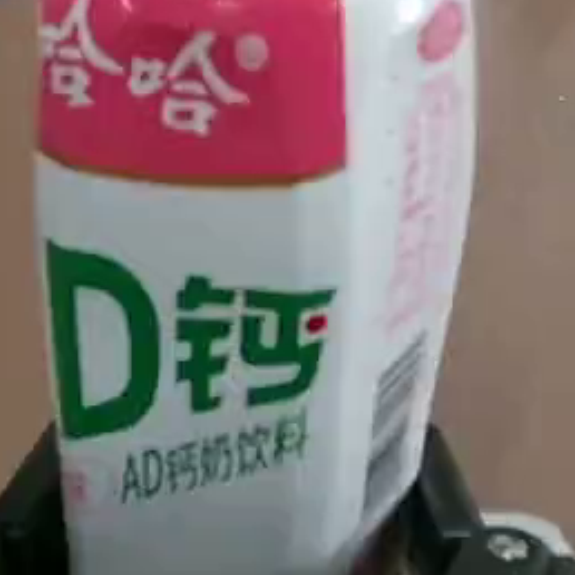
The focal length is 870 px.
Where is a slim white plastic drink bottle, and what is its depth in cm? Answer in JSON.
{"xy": [255, 166], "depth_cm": 8.3}
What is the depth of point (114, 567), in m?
0.113
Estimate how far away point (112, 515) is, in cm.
10.8
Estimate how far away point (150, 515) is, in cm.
10.6
